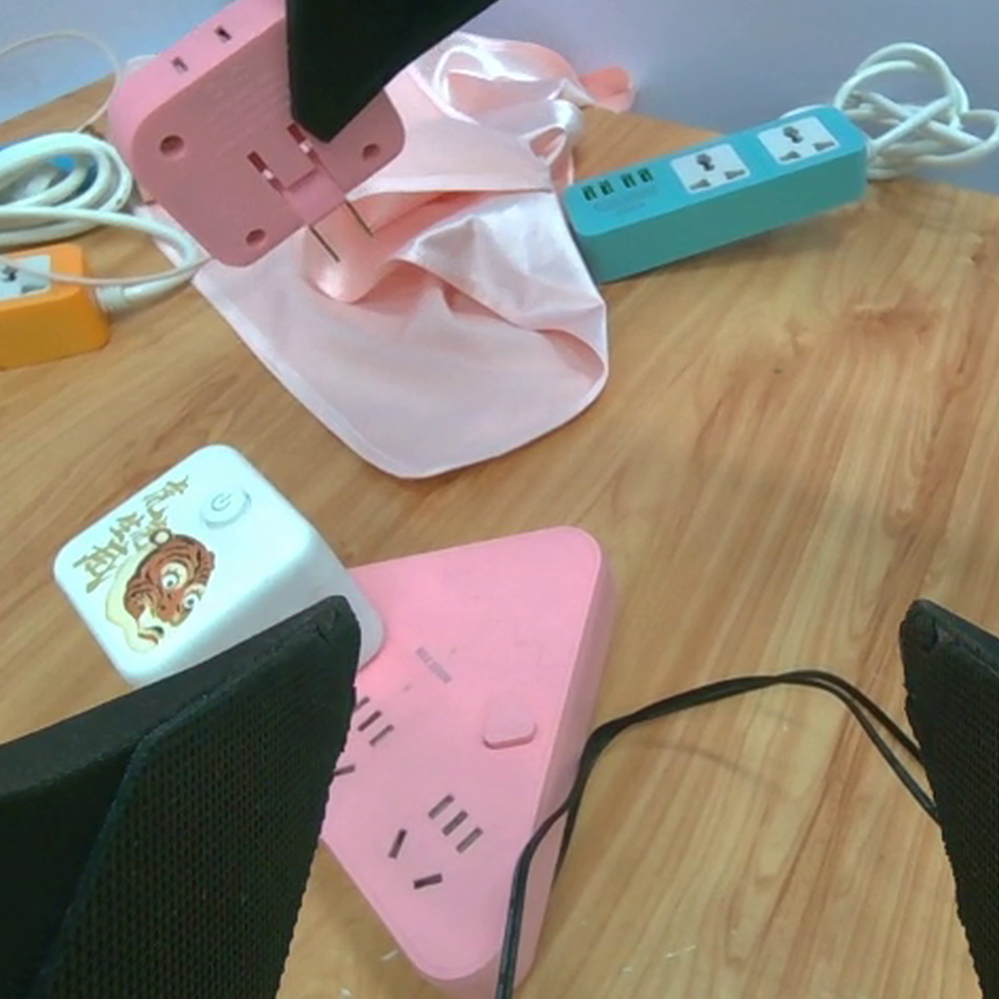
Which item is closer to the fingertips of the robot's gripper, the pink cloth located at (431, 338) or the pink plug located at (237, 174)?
the pink plug
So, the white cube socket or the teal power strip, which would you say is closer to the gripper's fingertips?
the white cube socket
